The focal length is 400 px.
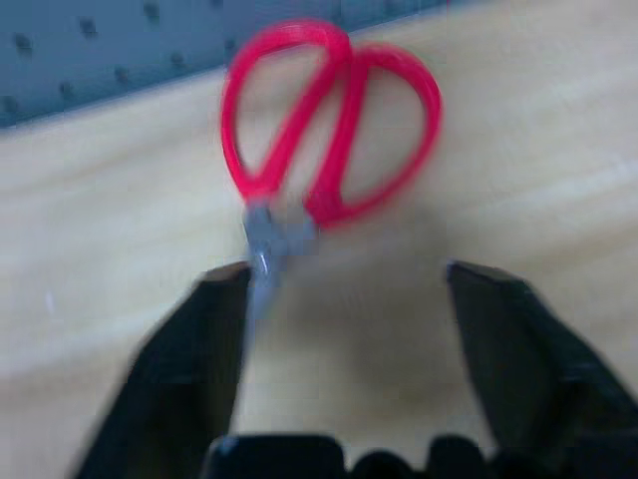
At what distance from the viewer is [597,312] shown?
14.0 centimetres

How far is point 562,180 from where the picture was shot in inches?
6.26

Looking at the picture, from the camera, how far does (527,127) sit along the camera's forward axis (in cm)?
16.8

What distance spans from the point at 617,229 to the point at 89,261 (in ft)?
0.695

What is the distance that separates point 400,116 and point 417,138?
0.013m

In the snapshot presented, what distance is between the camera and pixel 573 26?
7.29 inches

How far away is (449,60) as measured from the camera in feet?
0.596

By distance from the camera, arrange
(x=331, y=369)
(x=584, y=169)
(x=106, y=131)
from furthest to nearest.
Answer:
1. (x=106, y=131)
2. (x=584, y=169)
3. (x=331, y=369)

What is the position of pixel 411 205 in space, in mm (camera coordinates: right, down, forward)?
(38, -15, 158)

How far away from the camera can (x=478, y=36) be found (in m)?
0.186

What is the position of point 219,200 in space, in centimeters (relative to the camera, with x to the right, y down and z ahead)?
(-4.1, -1.8, 16.6)

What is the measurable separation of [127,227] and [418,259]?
0.395 ft

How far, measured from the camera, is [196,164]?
17.3cm

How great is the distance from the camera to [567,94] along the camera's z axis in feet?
0.566

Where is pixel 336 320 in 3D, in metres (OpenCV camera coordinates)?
(0.007, 0.029, 0.143)

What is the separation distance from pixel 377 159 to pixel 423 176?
0.067ft

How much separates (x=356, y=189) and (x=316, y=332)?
61mm

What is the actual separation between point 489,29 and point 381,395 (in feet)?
0.576

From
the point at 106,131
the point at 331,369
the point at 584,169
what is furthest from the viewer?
the point at 106,131

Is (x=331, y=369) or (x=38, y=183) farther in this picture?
(x=38, y=183)

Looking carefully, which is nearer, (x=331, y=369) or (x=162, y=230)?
(x=331, y=369)

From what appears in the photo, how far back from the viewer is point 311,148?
173 mm

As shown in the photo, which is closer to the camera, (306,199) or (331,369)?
(331,369)
